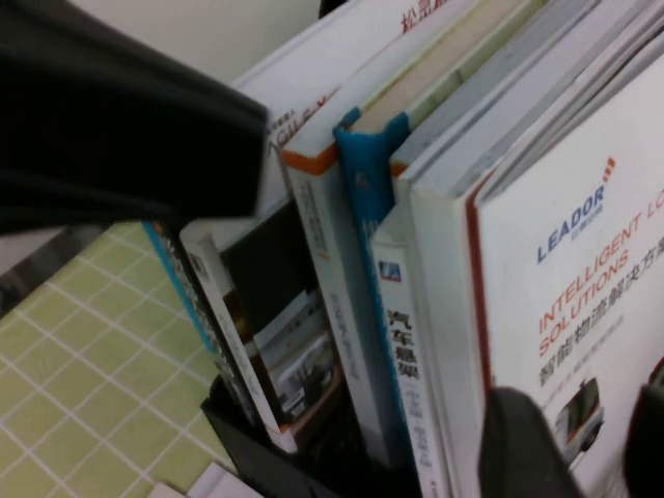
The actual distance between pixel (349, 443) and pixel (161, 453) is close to 16.9 centimeters.
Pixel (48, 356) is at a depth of 53.2 centimeters.
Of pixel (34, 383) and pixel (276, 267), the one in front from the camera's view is pixel (276, 267).
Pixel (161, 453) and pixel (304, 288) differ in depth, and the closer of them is pixel (304, 288).
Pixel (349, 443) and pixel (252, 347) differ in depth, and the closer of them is pixel (252, 347).
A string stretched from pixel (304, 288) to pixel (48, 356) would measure 34.8 centimeters.
